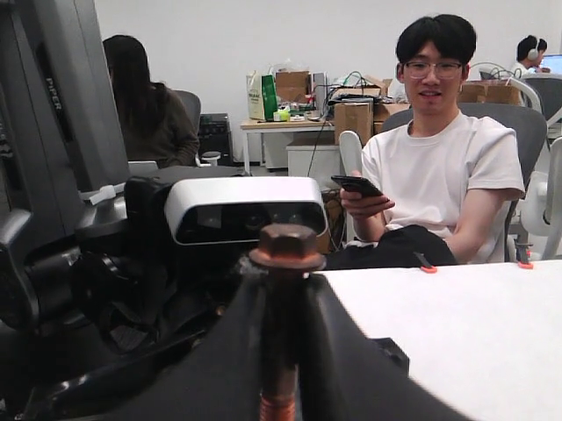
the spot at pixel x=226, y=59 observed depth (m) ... 3.6
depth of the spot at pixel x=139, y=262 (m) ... 0.3
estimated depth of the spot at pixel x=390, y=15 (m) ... 3.5
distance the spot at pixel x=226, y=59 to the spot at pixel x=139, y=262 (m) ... 3.5
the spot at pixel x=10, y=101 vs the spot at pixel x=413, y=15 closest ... spot at pixel x=10, y=101
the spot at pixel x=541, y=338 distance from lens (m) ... 0.5
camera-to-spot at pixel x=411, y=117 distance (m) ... 1.3
